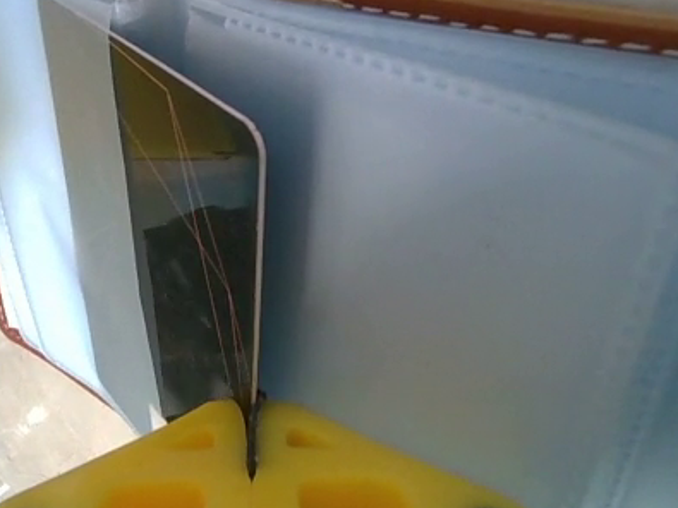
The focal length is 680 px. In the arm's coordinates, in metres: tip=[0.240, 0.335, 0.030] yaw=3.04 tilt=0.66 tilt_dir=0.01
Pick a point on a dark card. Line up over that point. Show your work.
Dark card: pixel (198, 270)
Where the gripper would land: (291, 396)
Gap right in the image ≈ -0.012 m
Gap up in the image ≈ 0.021 m
Image right, in the arm's axes = (cos(yaw), sin(yaw)) = (cos(3.04), sin(3.04)) = (-0.995, 0.101)
Image up, in the arm's axes = (-sin(yaw), cos(yaw)) = (-0.101, -0.995)
Move = gap right * image right + gap up * image up = -0.012 * (-0.995, 0.101) + 0.021 * (-0.101, -0.995) = (0.010, -0.022) m
New position = tip + move = (0.240, 0.335) + (0.010, -0.022) = (0.250, 0.313) m
Distance to move = sqrt(0.010^2 + (-0.022)^2) = 0.024 m
Lined up before moving (within 0.02 m)? 0.024 >= 0.02, so no
